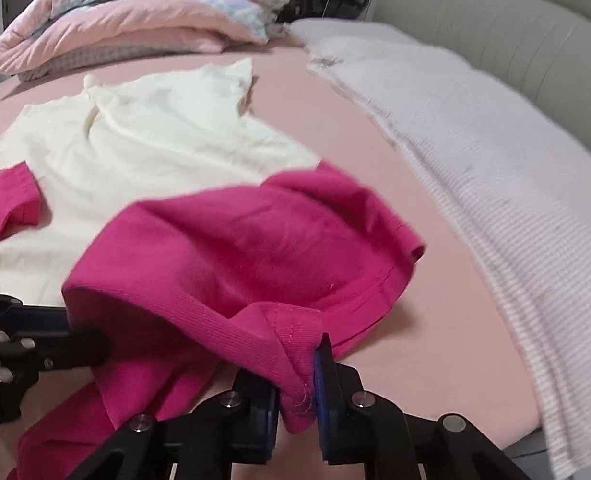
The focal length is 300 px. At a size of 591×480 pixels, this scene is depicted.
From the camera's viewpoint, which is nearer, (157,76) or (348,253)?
(348,253)

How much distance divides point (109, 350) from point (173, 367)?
31 millimetres

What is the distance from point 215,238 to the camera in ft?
0.403

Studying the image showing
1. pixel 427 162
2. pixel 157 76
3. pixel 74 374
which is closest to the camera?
pixel 74 374

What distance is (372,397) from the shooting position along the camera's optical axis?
71 mm

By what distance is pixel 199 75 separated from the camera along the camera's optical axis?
40.8 centimetres

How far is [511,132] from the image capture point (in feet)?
1.020

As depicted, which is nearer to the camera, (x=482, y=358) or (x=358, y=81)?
(x=482, y=358)

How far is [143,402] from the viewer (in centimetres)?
10.1

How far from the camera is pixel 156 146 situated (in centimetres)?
25.8

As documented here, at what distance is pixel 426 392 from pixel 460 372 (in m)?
0.029

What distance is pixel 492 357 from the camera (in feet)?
0.499

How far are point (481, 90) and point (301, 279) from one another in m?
0.554

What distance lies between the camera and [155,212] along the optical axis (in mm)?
112

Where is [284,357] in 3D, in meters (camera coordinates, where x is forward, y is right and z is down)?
(0.089, -0.004, 0.038)

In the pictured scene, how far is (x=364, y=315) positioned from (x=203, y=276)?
8.9cm

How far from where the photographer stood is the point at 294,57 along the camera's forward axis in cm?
62.0

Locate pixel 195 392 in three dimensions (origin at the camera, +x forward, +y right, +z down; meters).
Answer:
(0.117, -0.047, 0.070)

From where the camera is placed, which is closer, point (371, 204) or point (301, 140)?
point (371, 204)

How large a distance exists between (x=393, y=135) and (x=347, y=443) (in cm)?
36.4

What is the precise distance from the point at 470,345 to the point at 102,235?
21.5 cm

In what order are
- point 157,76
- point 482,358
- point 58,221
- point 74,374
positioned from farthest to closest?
point 157,76, point 58,221, point 482,358, point 74,374

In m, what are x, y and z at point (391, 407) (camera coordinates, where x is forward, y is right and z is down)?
(0.066, 0.026, 0.045)
